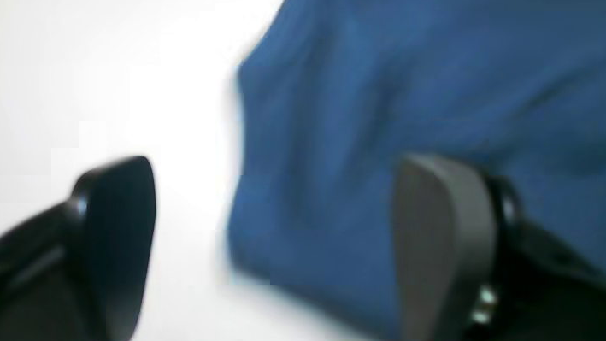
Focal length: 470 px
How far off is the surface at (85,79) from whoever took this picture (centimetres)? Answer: roughly 27.0 centimetres
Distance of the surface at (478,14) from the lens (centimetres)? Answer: roughly 27.9 centimetres
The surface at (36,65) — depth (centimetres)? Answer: roughly 27.3 centimetres
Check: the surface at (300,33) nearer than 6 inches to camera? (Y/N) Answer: N
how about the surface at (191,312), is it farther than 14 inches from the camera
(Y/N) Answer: N
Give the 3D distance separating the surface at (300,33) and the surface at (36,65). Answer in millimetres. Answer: roughly 157 millimetres
